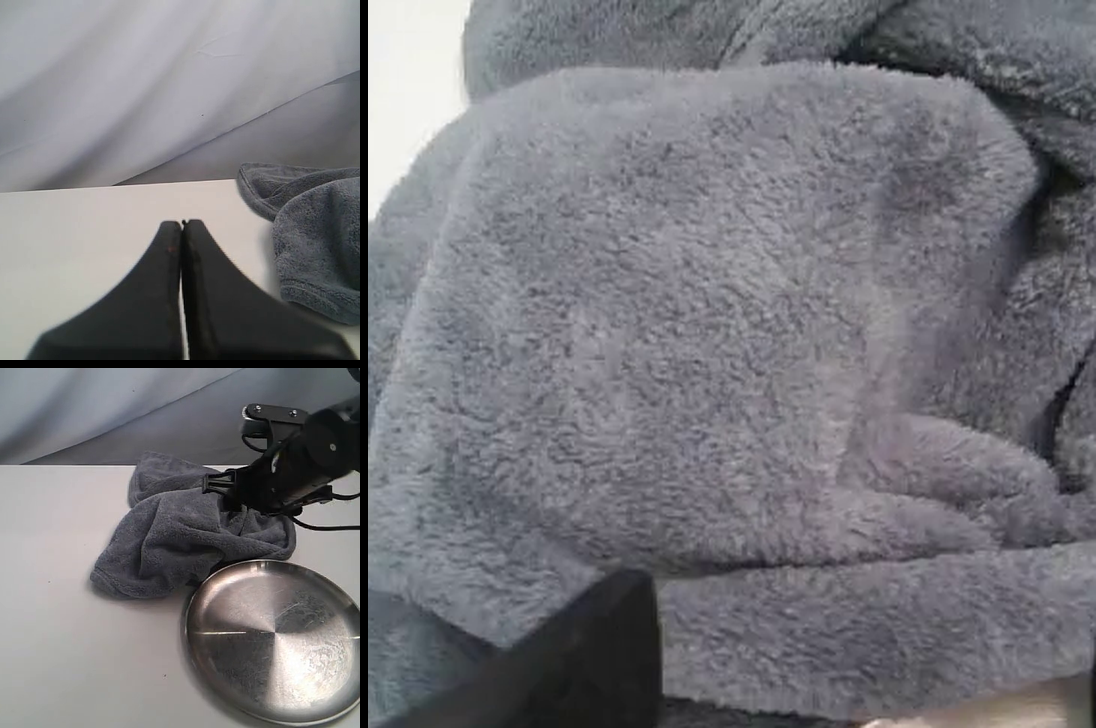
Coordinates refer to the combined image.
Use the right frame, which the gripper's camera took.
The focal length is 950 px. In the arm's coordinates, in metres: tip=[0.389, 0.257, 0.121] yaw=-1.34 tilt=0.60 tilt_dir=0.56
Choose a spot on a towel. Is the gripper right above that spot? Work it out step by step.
Towel: at (827, 326)
Where the gripper would land: (943, 664)
Offset right in the picture ≈ -0.023 m
Offset up in the picture ≈ 0.069 m
Picture right, in the arm's axes = (cos(yaw), sin(yaw)) = (cos(-1.34), sin(-1.34)) = (0.229, -0.973)
Picture up, in the arm's axes = (-sin(yaw), cos(yaw)) = (0.973, 0.229)
Move = offset right * picture right + offset up * picture up = -0.023 * (0.229, -0.973) + 0.069 * (0.973, 0.229) = (0.062, 0.038) m
New position = tip + move = (0.389, 0.257) + (0.062, 0.038) = (0.451, 0.295) m
Length of the move = sqrt(0.062^2 + 0.038^2) = 0.073 m
Lined up (within 0.02 m)? 0.073 >= 0.02, so no
